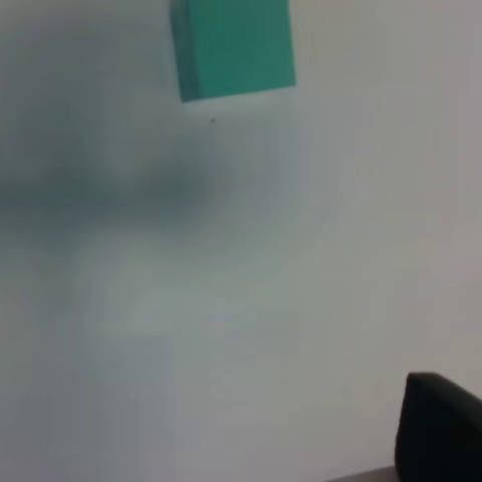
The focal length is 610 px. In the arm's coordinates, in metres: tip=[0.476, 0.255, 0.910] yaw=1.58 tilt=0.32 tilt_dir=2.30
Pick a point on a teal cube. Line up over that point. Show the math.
Teal cube: pixel (232, 45)
Where the gripper would land: (85, 241)
Gap right in the image ≈ 0.060 m
Gap up in the image ≈ 0.084 m
Image right, in the arm's axes = (cos(yaw), sin(yaw)) = (cos(1.58), sin(1.58)) = (-0.009, 1.000)
Image up, in the arm's axes = (-sin(yaw), cos(yaw)) = (-1.000, -0.009)
Move = gap right × image right + gap up × image up = 0.060 × (-0.009, 1.000) + 0.084 × (-1.000, -0.009) = (-0.085, 0.059) m
Goal = tip + move = (0.476, 0.255) + (-0.085, 0.059) = (0.391, 0.314) m
Distance to move = √((-0.085)² + 0.059²) = 0.103 m
Lined up already (within 0.02 m)? 0.103 ≥ 0.02, so no
